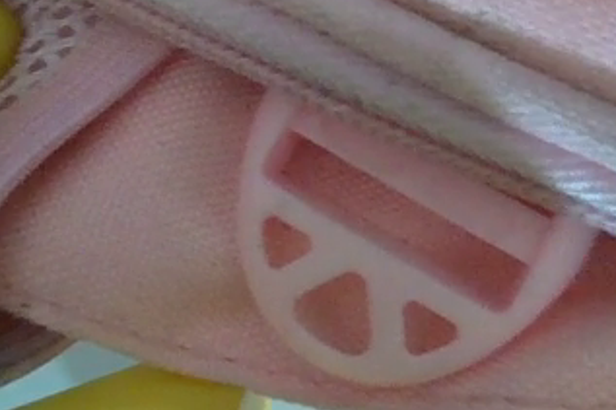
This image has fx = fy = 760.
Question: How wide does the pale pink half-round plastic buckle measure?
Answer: about 2.6 cm

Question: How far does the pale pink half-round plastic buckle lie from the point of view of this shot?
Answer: about 6.3 cm

